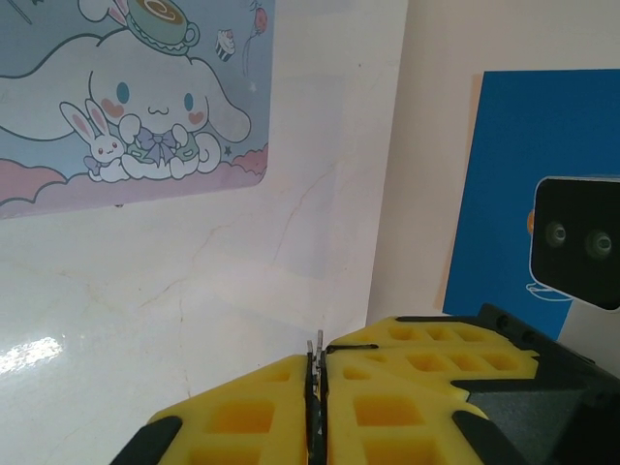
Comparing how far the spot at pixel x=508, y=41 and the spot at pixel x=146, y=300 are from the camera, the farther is the spot at pixel x=508, y=41.
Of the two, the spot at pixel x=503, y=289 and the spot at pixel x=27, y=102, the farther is the spot at pixel x=503, y=289.
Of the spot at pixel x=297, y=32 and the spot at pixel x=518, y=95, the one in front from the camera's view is the spot at pixel x=297, y=32.
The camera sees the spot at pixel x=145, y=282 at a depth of 0.271 m.
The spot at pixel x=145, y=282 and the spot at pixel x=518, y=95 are 0.604 m apart.
